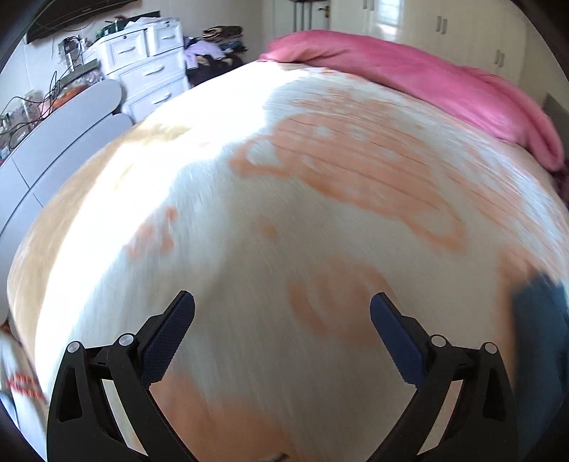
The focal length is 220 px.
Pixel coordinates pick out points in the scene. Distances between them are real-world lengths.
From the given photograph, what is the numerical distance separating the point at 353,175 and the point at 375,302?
0.132 m

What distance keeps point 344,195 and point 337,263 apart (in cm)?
6.6

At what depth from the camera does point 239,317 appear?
0.117 metres

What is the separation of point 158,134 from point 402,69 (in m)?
0.666

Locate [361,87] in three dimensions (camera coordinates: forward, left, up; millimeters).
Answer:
(395, -181, 336)

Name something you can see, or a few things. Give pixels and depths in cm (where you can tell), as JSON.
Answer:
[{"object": "cluttered grey desk", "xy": [53, 135]}, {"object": "pink duvet", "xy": [426, 78], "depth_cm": 41.9}, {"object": "pants", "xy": [540, 327]}]

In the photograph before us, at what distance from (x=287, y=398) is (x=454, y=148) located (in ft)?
1.354

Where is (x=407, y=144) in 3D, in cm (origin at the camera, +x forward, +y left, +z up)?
(24.4, -17.0, 12.1)

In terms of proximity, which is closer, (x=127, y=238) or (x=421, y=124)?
(x=127, y=238)

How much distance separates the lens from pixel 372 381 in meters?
0.093

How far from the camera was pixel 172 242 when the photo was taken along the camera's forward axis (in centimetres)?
14.7

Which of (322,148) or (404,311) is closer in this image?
(404,311)

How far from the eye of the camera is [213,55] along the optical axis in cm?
104.1

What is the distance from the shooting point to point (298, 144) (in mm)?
223

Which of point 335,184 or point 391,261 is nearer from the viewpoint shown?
point 391,261

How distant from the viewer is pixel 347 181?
189mm

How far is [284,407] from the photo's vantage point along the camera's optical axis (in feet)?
0.282

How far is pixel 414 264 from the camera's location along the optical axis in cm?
13.9
